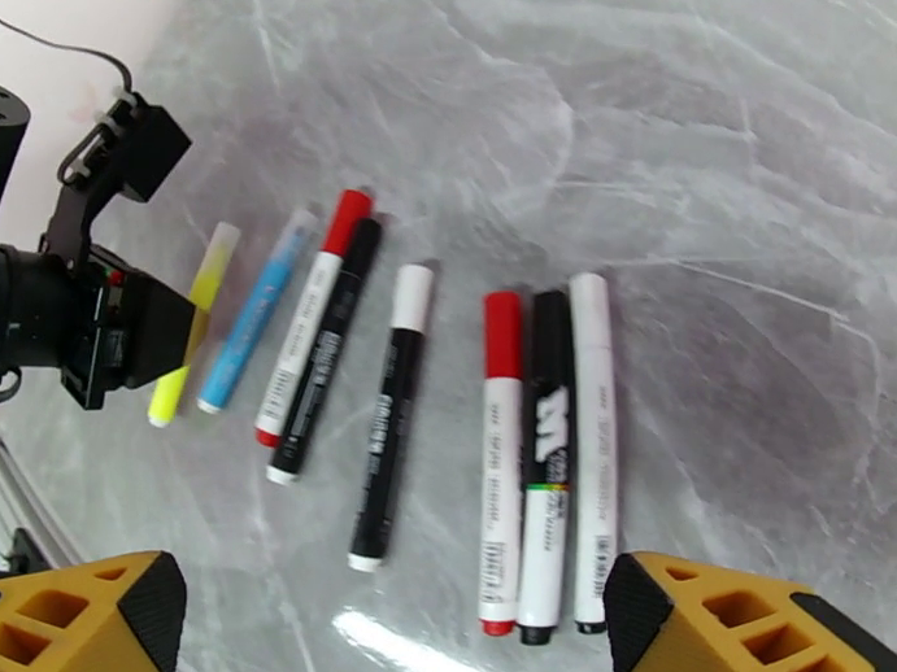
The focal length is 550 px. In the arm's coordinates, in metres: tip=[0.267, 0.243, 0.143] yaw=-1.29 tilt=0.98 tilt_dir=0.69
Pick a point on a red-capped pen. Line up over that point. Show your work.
Red-capped pen: pixel (500, 463)
Going straight down, the gripper lands at: (561, 550)
Error right in the picture ~ -0.023 m
Error up in the picture ~ 0.037 m
Picture right, in the arm's axes = (cos(yaw), sin(yaw)) = (cos(-1.29), sin(-1.29)) = (0.277, -0.961)
Picture up, in the arm's axes = (-sin(yaw), cos(yaw)) = (0.961, 0.277)
Move = error right * picture right + error up * picture up = -0.023 * (0.277, -0.961) + 0.037 * (0.961, 0.277) = (0.029, 0.032) m
New position = tip + move = (0.267, 0.243) + (0.029, 0.032) = (0.296, 0.275) m
Length of the move = sqrt(0.029**2 + 0.032**2) = 0.043 m
Lined up before the move (within 0.02 m)? 0.043 >= 0.02, so no
